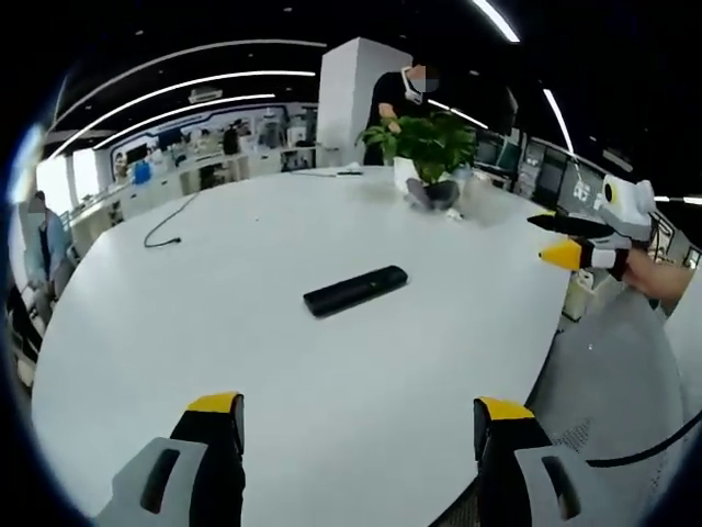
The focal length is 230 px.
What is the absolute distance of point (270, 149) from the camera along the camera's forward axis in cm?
232.7

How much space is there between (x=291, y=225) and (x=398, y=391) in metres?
0.404

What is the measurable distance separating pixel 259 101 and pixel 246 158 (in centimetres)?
310.0

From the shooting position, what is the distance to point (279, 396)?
0.615 ft

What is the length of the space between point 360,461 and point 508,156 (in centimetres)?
195.0

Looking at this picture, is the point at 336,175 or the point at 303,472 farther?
the point at 336,175

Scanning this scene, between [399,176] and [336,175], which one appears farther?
[336,175]

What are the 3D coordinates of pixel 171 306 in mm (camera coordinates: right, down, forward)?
(-282, 34, 255)

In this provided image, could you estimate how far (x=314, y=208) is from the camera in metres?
0.574

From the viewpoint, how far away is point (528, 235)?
601 mm

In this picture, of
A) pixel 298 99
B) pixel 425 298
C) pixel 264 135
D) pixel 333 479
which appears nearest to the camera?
pixel 333 479

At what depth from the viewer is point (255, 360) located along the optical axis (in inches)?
8.45

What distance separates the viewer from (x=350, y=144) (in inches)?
99.27

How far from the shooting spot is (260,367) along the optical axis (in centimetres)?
21.0

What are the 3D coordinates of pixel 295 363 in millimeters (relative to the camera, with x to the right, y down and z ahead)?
(-68, 82, 219)

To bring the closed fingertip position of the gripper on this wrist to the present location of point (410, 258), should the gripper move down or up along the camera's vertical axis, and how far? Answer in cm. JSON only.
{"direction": "up", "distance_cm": 9.4}

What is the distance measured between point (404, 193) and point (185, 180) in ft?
8.404

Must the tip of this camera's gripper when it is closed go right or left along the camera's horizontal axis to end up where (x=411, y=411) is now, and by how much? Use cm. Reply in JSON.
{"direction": "right", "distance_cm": 4.7}

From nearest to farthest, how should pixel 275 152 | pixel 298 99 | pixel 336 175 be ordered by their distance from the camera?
pixel 336 175 < pixel 275 152 < pixel 298 99

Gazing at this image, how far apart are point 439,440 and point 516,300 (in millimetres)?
275

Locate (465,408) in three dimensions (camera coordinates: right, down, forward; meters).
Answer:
(0.100, 0.122, 0.187)

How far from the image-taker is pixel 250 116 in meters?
3.609

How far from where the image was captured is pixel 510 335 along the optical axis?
0.874ft

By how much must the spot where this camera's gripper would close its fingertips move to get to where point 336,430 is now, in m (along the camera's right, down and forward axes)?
(-0.020, 0.075, 0.043)

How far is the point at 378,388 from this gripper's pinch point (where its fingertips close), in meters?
0.097

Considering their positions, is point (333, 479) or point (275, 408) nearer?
point (333, 479)

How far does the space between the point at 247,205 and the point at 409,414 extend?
65.1 cm
